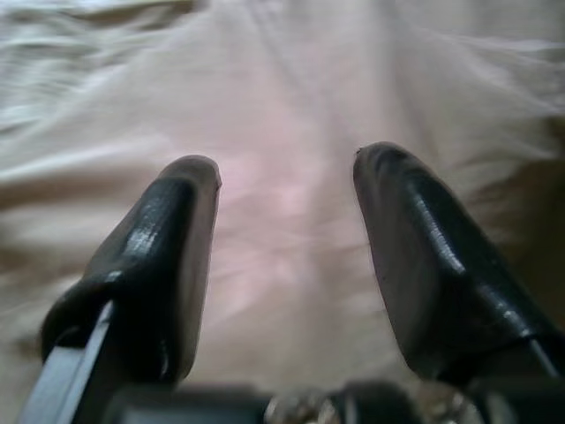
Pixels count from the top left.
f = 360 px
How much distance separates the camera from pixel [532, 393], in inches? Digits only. 2.0
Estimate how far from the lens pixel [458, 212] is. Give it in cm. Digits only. 6.3
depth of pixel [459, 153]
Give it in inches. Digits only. 9.0
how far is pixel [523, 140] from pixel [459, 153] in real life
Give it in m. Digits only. 0.048
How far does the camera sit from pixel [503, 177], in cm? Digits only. 22.2
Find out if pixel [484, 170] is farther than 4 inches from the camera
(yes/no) yes
